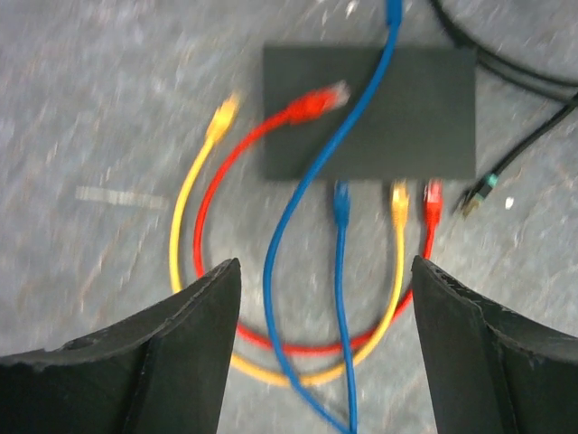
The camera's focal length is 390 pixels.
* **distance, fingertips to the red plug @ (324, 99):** 6.4 inches
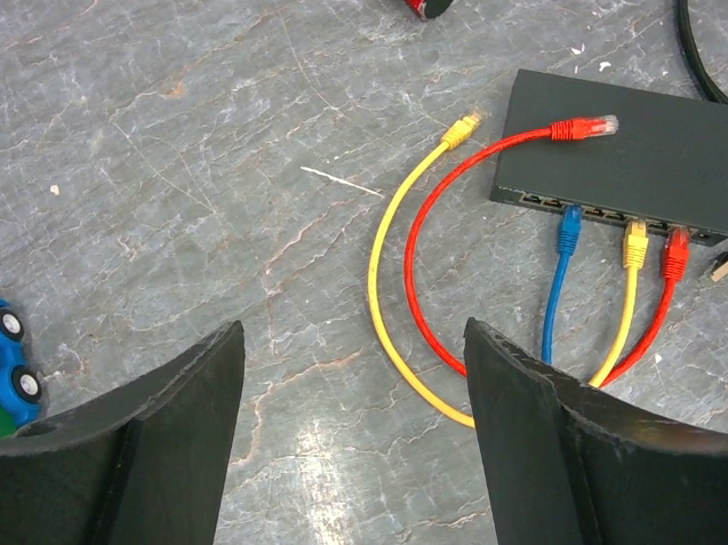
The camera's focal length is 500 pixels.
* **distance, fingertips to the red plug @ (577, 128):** 10.4 inches
